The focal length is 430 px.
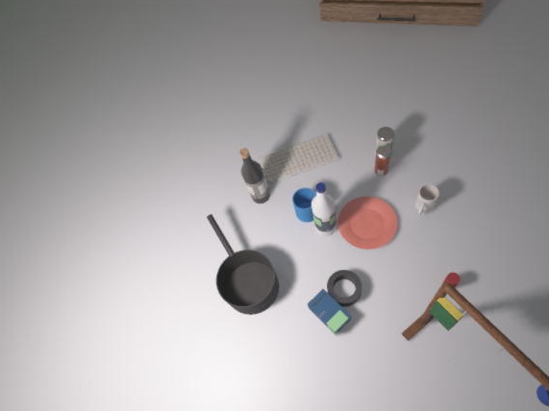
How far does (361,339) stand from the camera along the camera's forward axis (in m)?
1.38

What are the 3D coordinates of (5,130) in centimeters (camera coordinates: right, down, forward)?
(-129.4, -36.1, 208.0)

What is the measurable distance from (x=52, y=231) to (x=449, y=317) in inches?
60.27

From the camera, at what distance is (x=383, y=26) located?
6.557 ft

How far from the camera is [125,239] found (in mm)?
1691

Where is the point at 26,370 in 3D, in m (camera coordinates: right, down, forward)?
(-0.876, 0.584, 1.508)

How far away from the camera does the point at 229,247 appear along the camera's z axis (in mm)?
1472

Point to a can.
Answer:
(382, 159)

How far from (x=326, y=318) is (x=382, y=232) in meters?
0.38

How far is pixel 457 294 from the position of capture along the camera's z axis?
1.00 meters

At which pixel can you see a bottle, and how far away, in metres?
[254, 178], 1.503 metres

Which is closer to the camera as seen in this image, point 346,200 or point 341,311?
point 341,311

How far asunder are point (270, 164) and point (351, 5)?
2.806 ft

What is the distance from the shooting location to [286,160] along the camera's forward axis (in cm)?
172.0

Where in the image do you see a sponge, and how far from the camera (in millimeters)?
[446,313], 1064 millimeters

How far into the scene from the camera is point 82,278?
5.389 feet

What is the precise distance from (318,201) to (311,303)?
338 millimetres

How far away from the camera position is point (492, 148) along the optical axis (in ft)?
5.31
